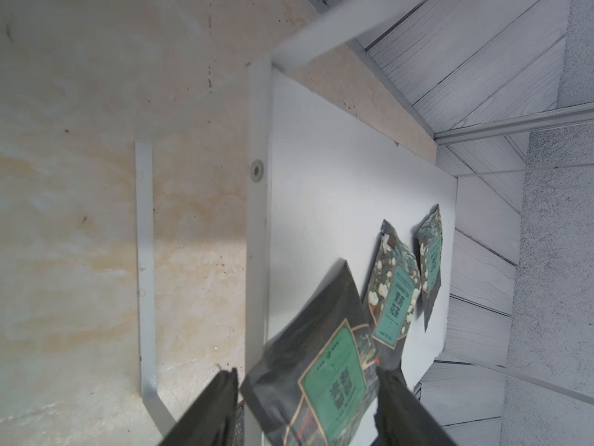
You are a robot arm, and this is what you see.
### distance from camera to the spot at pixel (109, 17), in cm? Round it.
19 centimeters.

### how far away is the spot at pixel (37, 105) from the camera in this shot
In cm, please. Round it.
16 centimeters.

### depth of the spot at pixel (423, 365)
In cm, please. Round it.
24 centimeters.

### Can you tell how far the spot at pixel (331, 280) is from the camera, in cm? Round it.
12 centimeters.

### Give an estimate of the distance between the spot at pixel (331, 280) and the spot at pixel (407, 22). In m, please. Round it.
0.46 meters.

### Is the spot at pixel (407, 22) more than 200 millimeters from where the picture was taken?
Yep.

